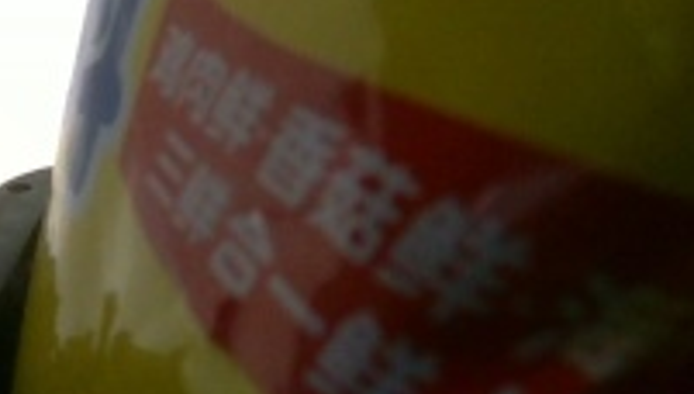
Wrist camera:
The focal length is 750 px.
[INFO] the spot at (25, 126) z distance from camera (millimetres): 226
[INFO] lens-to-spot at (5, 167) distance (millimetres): 227
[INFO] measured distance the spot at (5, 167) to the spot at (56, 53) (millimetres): 41
